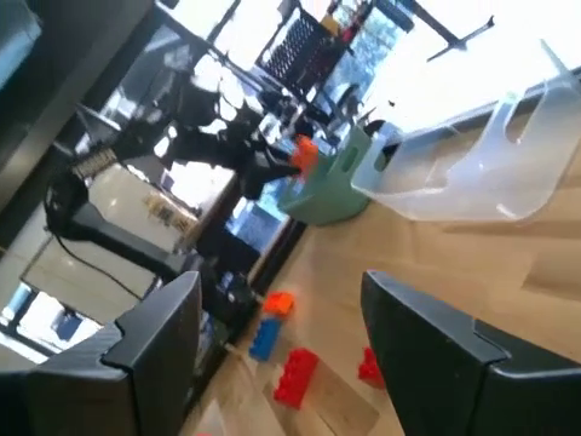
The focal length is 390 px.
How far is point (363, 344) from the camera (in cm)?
39.8
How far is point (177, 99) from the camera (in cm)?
59.1
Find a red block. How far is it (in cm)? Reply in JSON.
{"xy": [301, 361], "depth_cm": 45.2}
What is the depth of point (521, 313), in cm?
26.8
